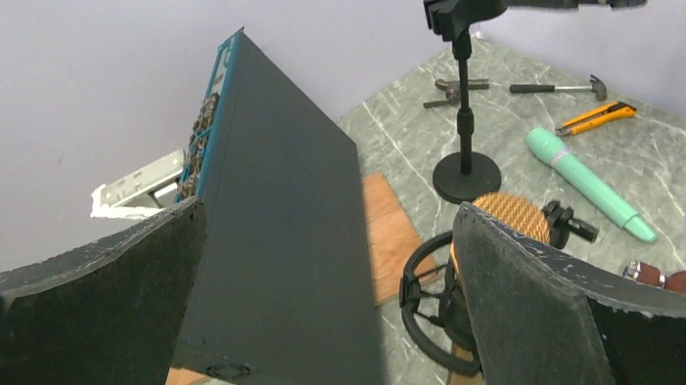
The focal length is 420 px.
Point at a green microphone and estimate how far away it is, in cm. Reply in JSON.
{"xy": [547, 146], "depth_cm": 67.5}
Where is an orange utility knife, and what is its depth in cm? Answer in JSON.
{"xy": [614, 111], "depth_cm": 72.6}
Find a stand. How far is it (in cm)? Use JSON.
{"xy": [467, 178], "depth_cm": 68.7}
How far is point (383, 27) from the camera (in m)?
0.85
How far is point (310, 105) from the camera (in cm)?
68.7
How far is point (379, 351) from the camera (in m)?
0.51
